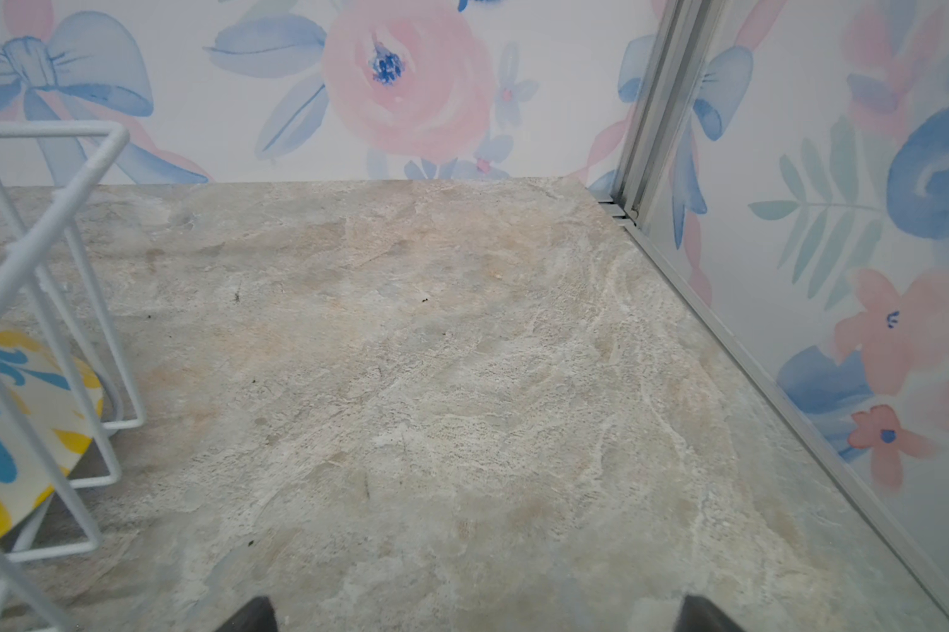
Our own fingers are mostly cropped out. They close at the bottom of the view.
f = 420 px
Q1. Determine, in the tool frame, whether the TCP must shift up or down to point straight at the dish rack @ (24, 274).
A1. up

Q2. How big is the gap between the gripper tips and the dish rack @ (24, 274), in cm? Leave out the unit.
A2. 12.7

